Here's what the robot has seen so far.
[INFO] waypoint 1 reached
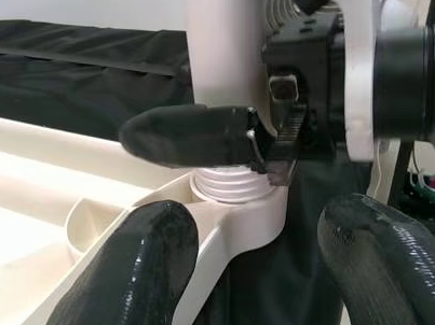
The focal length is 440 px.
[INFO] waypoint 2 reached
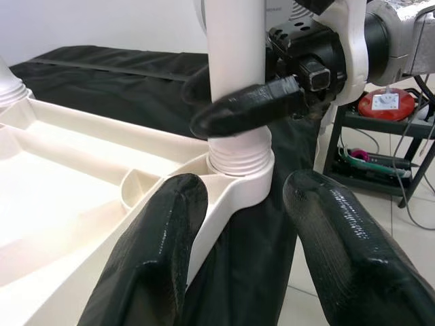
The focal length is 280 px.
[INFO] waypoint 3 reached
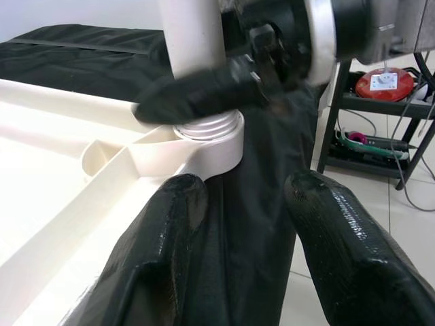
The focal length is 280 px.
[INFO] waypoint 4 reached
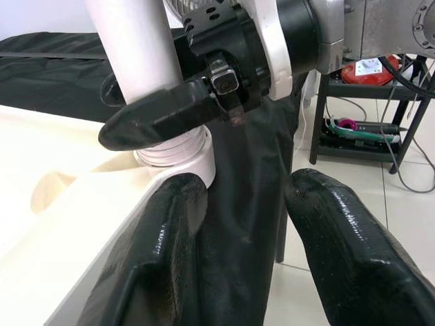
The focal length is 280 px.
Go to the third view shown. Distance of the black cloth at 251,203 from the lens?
8 inches
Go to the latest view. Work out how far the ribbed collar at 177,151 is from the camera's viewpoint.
7 inches
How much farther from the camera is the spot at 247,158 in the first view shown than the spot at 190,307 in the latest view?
1 inch
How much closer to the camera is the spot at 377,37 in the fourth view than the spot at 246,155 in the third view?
4 inches
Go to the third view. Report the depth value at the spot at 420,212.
37 inches
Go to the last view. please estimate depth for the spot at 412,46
5 inches
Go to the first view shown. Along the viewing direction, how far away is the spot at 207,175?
9 inches
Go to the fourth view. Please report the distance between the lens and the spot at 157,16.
6 inches
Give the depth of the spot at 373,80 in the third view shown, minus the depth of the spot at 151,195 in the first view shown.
27 inches
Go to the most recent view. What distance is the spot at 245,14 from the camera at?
5 inches
